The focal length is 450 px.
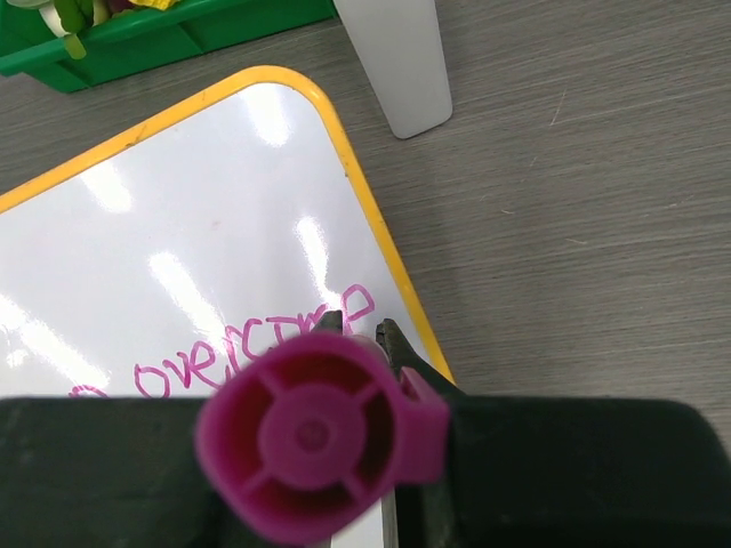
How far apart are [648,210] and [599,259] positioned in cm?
4.2

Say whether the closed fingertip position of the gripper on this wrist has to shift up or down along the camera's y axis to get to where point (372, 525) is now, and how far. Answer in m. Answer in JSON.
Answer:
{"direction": "down", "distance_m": 0.106}

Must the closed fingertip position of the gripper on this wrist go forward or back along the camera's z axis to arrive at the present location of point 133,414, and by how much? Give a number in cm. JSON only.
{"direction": "back", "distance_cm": 11.6}

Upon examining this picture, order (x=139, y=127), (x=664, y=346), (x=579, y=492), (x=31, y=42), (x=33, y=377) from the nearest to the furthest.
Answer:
(x=579, y=492) < (x=139, y=127) < (x=33, y=377) < (x=664, y=346) < (x=31, y=42)

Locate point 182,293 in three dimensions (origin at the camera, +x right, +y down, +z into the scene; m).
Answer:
(-0.076, 0.008, 0.184)

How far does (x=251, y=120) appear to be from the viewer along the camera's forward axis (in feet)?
0.522

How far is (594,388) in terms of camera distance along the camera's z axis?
26.4cm

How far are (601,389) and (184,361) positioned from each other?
231 millimetres

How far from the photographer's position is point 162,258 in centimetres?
17.9

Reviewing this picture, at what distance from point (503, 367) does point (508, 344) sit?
0.048 feet

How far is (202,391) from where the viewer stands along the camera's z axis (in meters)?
0.199

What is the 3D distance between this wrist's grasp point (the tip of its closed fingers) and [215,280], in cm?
6.8

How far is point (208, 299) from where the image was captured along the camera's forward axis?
0.184m

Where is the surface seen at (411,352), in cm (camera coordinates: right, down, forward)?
(1.1, 1.9, 11.0)

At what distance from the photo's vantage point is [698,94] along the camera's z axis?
0.917 feet

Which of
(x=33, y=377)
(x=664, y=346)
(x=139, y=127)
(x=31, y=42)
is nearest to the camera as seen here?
(x=139, y=127)

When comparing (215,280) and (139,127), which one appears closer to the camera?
(139,127)

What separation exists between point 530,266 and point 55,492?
0.287m

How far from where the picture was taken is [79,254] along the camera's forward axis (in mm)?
180

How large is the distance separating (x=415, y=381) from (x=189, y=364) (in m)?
0.139

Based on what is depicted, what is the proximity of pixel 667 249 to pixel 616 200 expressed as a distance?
4.2cm

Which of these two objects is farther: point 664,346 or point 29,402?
point 664,346

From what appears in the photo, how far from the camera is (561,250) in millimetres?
284

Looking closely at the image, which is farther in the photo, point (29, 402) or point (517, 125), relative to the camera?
point (517, 125)

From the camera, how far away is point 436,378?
93mm

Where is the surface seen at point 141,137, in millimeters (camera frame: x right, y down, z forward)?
(-83, -50, 162)

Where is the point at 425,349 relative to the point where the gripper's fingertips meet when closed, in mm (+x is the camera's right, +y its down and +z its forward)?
(27, 13, 34)
